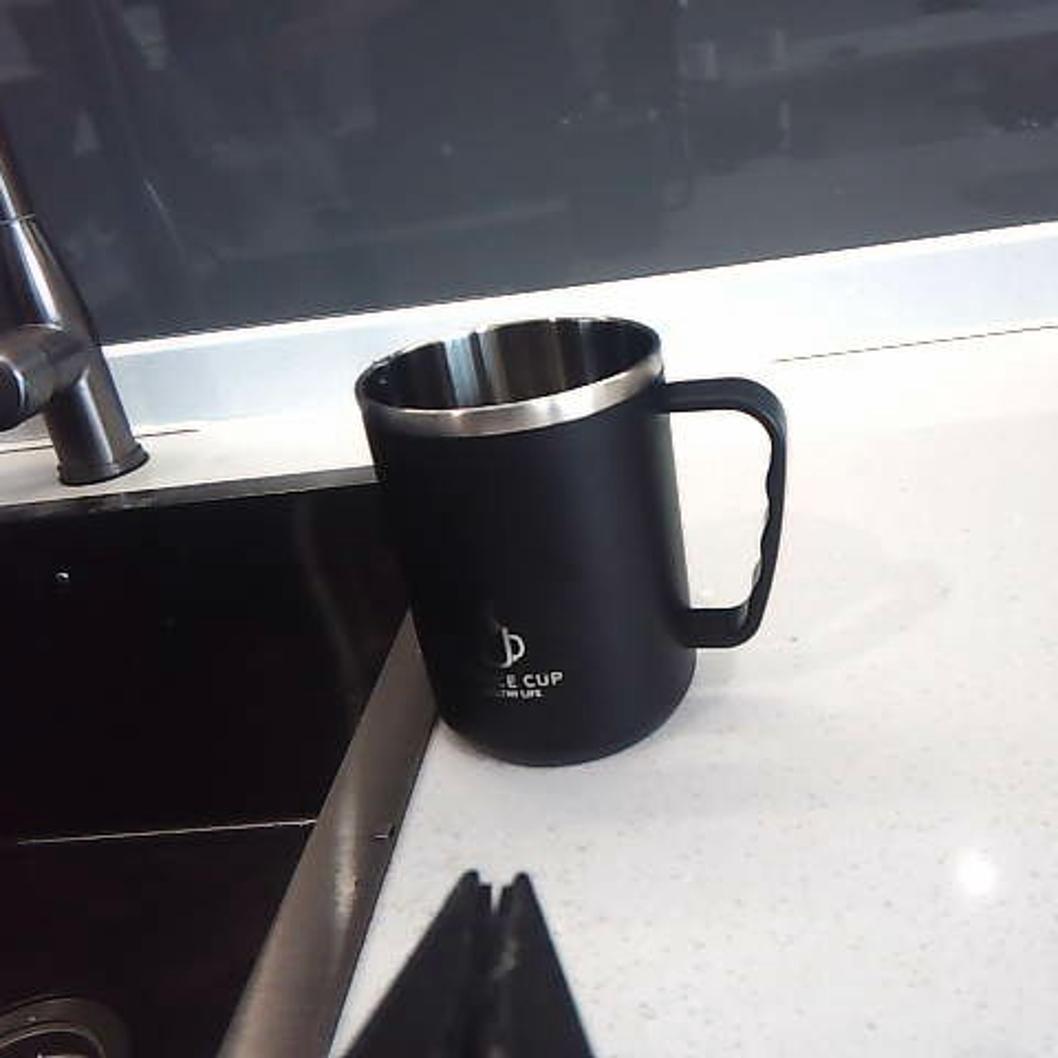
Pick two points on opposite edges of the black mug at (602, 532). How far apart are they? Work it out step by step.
Actual span ≈ 12.6 cm
Opposite edges: (548, 321), (653, 729)
Apparent span = √((653 - 548)² + (729 - 321)²) = 421 px
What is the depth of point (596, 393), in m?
0.242
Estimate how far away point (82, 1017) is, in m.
0.462
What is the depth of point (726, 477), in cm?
45.7
